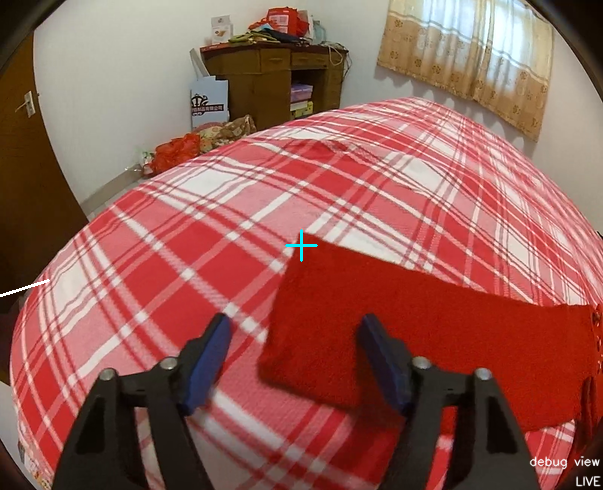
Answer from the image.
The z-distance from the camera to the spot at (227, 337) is 11 cm.
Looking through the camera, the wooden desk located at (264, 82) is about 109 cm away.
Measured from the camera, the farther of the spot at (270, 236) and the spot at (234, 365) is the spot at (270, 236).
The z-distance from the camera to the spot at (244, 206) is 18 cm.
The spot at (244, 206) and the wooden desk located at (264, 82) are 138 cm apart.
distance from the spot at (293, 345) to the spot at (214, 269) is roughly 7 cm
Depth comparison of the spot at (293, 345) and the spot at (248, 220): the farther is the spot at (248, 220).
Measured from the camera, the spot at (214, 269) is 14 cm away.
